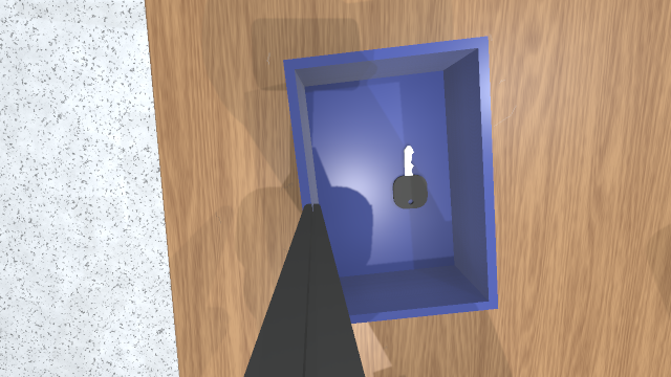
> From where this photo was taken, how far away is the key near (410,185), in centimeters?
24.0 cm
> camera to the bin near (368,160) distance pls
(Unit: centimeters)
24.1 cm
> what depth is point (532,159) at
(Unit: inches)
9.6 in
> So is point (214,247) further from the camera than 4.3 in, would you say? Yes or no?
yes
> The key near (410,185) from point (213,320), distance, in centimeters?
19.5 cm
